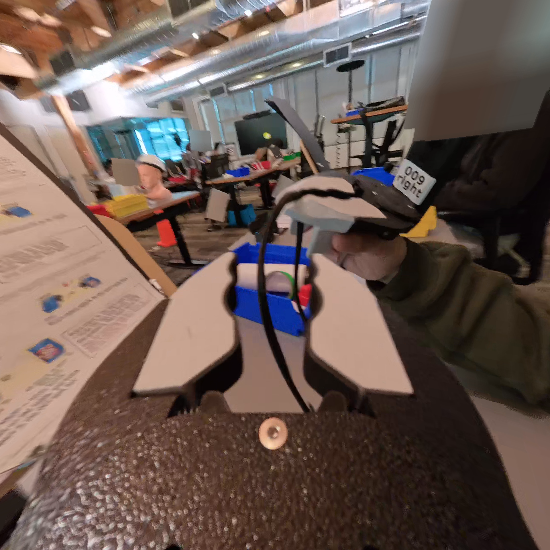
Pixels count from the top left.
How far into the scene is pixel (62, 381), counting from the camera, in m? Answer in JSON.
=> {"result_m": 0.276}
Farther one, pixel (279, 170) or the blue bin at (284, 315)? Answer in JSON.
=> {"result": "pixel (279, 170)"}
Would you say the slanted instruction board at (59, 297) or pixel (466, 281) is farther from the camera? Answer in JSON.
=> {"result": "slanted instruction board at (59, 297)"}
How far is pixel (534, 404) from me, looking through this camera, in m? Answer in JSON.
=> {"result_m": 0.297}
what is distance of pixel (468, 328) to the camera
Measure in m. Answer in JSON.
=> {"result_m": 0.270}
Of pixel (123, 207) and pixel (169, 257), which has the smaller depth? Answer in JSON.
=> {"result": "pixel (123, 207)"}
